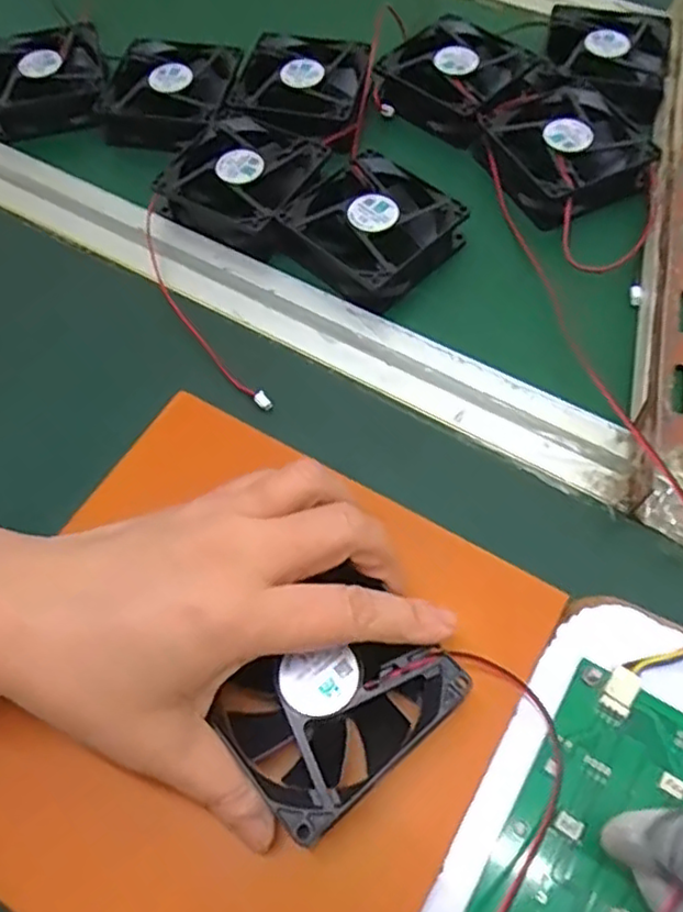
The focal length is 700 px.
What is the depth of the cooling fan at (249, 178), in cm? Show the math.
Endpoints: (153, 183), (278, 246)
Physical size ≈ 8.5 cm
Apparent size = √((278 − 153)² + (246 − 183)²) = 140 px
Distance from the camera = focal length × physical size / apparent size = 700 × 8.5 / 140 = 42.5 cm
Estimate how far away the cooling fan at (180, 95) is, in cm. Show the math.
Endpoints: (104, 94), (226, 93)
Physical size ≈ 8.1 cm
Apparent size = √((226 − 104)² + (94 − 93)²) = 122 px
Distance from the camera = focal length × physical size / apparent size = 700 × 8.1 / 122 = 46.5 cm
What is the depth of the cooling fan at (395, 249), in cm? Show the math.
Endpoints: (313, 183), (431, 272)
Physical size ≈ 8.4 cm
Apparent size = √((431 − 313)² + (272 − 183)²) = 148 px
Distance from the camera = focal length × physical size / apparent size = 700 × 8.4 / 148 = 39.7 cm
